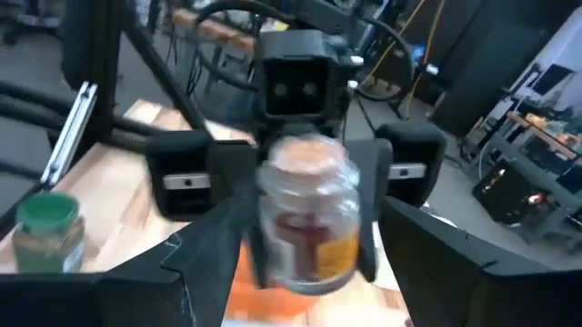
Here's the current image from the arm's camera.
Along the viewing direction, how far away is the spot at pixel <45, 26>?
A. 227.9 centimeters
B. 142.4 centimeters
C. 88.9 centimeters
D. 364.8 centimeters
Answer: A.
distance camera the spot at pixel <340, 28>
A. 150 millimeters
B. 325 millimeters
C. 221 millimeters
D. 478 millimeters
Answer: C.
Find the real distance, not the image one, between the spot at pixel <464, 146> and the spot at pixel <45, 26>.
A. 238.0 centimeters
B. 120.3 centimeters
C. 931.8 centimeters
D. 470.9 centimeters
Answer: D.
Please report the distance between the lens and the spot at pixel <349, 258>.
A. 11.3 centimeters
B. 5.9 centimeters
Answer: A.
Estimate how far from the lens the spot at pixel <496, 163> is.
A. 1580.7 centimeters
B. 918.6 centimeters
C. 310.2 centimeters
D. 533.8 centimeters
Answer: C.
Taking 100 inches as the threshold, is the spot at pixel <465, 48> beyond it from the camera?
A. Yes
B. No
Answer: A.
